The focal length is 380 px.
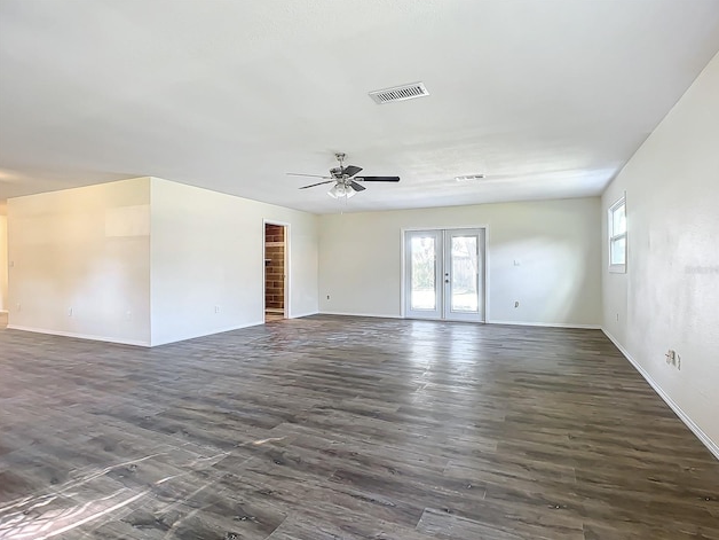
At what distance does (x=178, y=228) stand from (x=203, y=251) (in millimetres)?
637

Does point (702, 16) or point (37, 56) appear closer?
point (702, 16)

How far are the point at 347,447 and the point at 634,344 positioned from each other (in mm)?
4050

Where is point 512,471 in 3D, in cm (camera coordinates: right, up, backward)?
(92, -122, -230)

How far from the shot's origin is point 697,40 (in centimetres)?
231

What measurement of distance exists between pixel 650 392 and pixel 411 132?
11.4 feet

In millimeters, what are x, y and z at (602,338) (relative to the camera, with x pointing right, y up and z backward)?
(4152, -1170, -6476)

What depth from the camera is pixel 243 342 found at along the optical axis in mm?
6296

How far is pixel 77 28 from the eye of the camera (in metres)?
2.20

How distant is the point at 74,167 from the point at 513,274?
7.93m

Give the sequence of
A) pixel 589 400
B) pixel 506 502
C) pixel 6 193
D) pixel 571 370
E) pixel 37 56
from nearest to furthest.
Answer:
pixel 506 502
pixel 37 56
pixel 589 400
pixel 571 370
pixel 6 193

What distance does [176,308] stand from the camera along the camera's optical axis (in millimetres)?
6333

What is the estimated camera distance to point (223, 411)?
3.33 m

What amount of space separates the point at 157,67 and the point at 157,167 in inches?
121

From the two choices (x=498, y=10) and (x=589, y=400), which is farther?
(x=589, y=400)

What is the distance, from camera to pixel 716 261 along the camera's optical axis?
2.48 metres

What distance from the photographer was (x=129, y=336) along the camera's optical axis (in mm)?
6123

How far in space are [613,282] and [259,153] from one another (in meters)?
5.81

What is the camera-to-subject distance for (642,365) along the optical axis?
14.0ft

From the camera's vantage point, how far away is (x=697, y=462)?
239 cm

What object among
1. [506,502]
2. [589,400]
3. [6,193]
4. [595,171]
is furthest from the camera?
[6,193]

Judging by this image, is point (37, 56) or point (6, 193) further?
point (6, 193)

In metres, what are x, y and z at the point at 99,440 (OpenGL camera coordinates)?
(-1.88, -1.23, -2.76)
